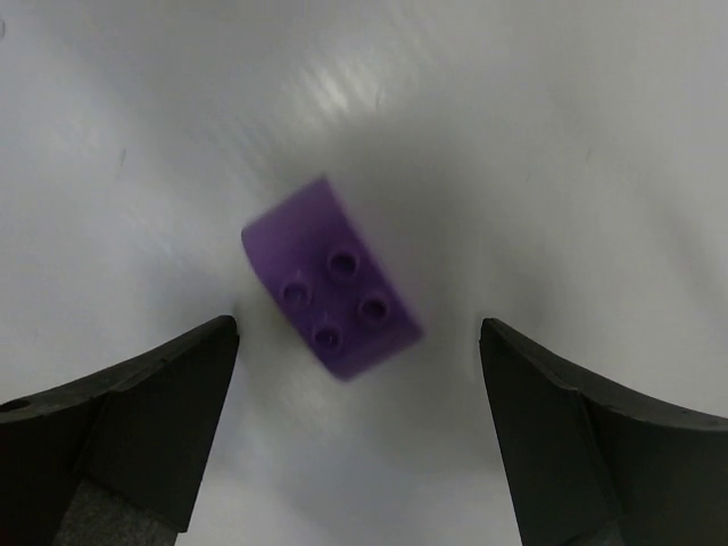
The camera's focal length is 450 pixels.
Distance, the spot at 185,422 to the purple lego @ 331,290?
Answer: 51 millimetres.
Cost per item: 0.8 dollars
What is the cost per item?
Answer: The cost per item is 0.8 dollars.
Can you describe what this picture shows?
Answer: A purple toy brick with four round studs and a curved end sits on a shiny pale surface, with two dark gripper fingers reaching in from the lower corners.
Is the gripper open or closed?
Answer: It is open.
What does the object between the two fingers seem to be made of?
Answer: Plastic.
